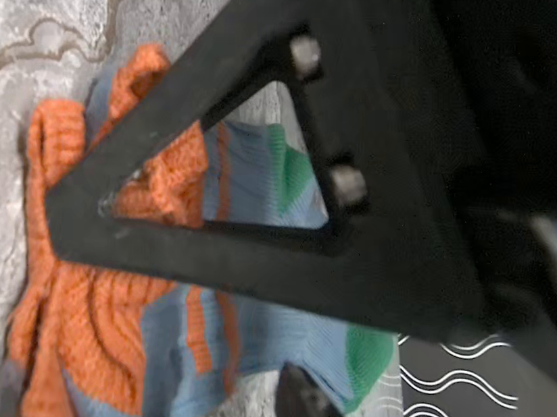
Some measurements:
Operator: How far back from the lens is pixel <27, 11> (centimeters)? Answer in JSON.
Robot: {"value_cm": 9.6}
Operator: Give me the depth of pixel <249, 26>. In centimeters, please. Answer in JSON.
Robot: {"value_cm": 7.8}
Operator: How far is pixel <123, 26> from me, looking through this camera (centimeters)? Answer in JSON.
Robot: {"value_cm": 13.2}
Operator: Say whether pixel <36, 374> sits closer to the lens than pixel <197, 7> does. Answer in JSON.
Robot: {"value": true}
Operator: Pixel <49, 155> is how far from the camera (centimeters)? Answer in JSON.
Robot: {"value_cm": 9.5}
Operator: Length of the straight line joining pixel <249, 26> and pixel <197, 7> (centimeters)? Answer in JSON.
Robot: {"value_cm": 11.5}
